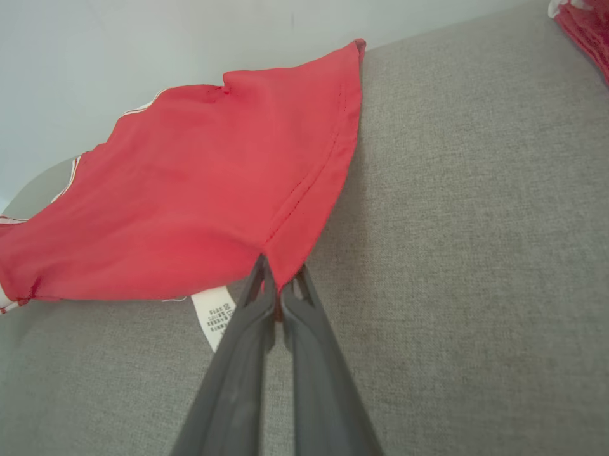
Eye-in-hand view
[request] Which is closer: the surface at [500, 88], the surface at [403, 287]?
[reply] The surface at [403, 287].
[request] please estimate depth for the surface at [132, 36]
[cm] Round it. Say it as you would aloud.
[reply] Forty-seven centimetres.
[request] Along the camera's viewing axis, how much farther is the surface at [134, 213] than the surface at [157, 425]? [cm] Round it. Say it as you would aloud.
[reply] Seven centimetres.
